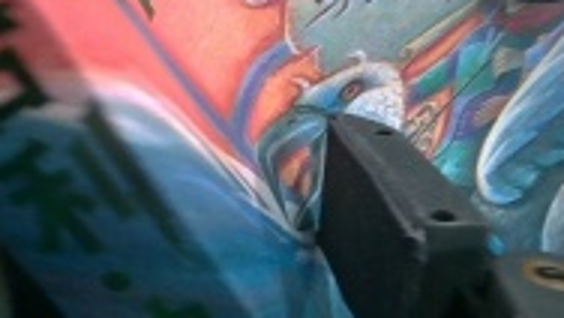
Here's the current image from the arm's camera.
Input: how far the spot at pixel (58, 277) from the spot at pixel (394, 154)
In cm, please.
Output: 4.5cm
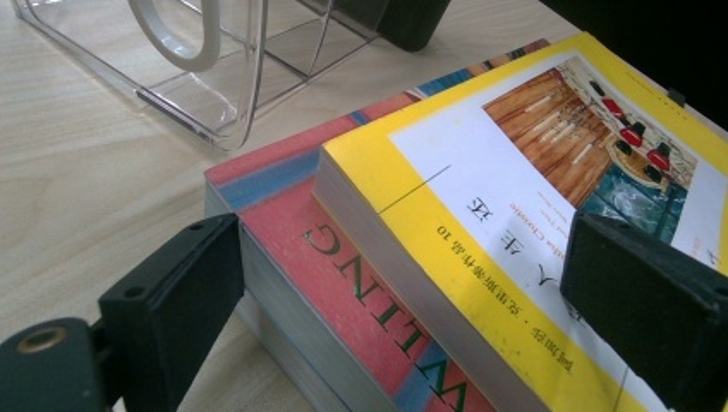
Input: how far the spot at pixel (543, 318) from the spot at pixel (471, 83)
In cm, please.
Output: 8.6cm
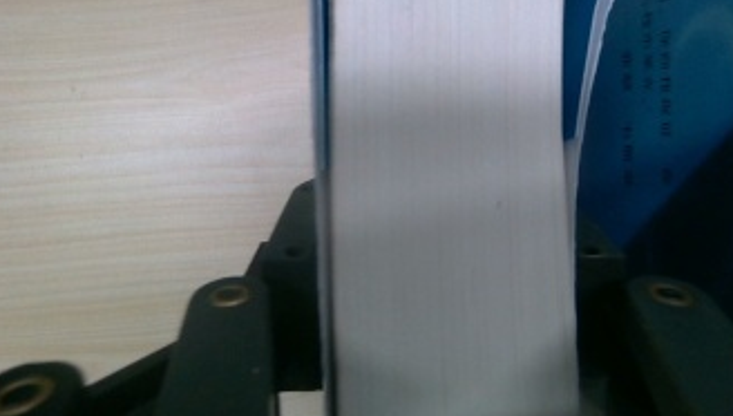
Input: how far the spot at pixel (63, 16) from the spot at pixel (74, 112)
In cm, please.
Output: 5.8cm
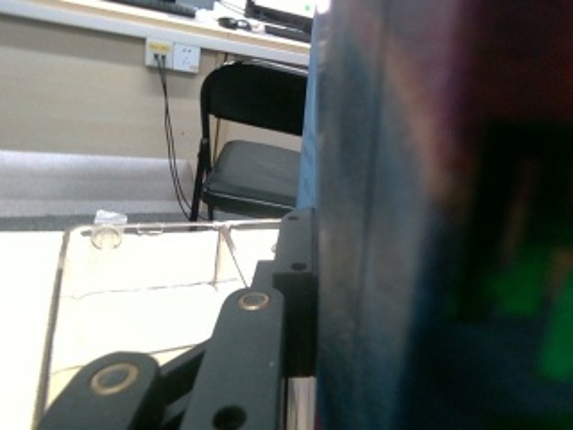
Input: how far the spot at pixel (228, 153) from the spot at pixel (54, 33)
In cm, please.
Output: 61.6cm
